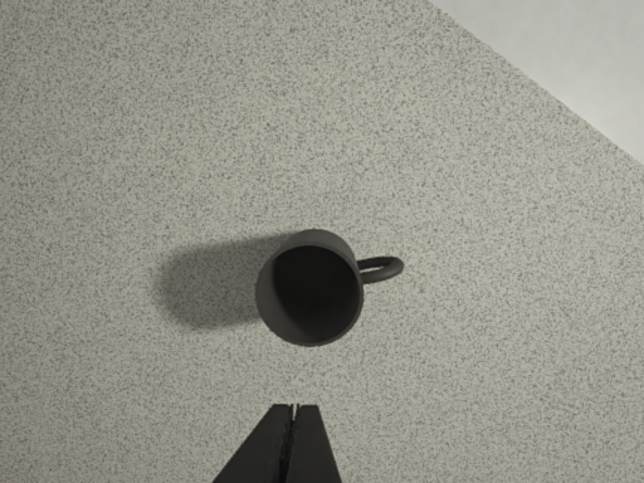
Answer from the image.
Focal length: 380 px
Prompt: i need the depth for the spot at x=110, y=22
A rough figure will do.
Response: 13 in

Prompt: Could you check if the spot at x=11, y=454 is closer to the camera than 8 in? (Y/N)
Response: N

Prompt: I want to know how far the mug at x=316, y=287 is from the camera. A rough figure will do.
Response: 14 in

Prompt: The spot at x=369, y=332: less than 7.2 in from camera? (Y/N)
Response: N

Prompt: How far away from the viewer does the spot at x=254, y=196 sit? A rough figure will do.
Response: 14 in

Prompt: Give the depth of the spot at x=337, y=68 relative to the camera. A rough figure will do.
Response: 13 in

